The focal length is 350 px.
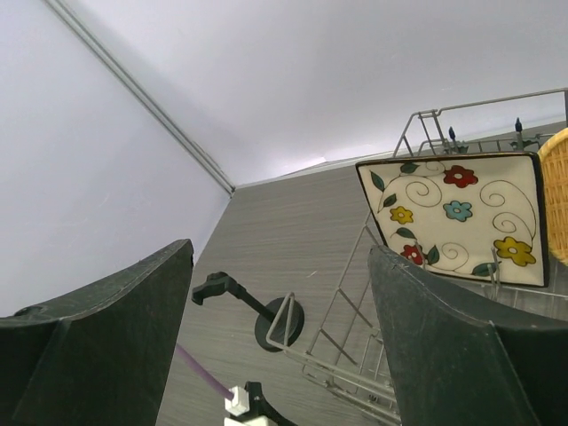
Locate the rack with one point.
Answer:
[336,368]

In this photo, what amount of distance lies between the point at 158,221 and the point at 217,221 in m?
0.19

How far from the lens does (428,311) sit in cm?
8.9

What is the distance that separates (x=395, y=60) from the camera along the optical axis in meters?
0.71

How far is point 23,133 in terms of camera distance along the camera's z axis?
0.78m

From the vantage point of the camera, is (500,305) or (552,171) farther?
(552,171)

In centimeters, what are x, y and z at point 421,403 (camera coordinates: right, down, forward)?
(3.7, 5.2, 9.4)

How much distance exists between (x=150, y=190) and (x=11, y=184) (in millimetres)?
329

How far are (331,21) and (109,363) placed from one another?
74.7cm

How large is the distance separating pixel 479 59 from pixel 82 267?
3.227 feet

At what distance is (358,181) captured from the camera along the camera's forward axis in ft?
2.81

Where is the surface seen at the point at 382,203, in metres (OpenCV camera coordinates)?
(0.139, -0.013, 0.501)

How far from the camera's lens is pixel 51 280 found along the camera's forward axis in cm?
79.2

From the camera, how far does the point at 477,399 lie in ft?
0.23

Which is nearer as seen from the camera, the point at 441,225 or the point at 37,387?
the point at 37,387

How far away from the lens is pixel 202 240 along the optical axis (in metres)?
1.09

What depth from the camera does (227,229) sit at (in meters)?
1.04
